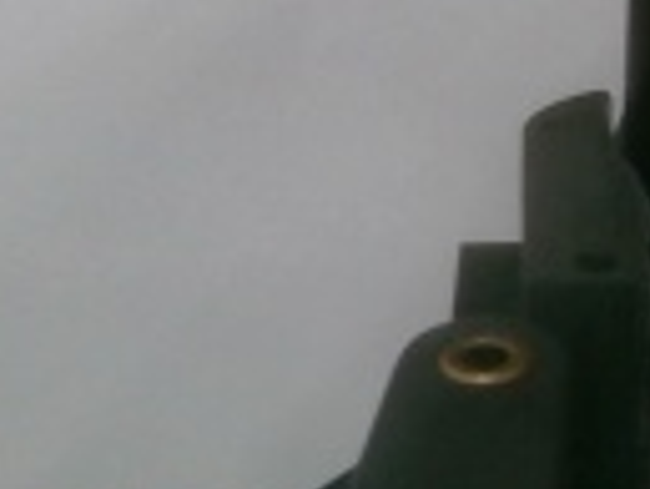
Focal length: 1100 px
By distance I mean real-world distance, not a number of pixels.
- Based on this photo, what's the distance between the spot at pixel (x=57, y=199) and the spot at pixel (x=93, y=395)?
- about 53mm
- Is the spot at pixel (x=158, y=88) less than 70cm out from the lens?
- yes
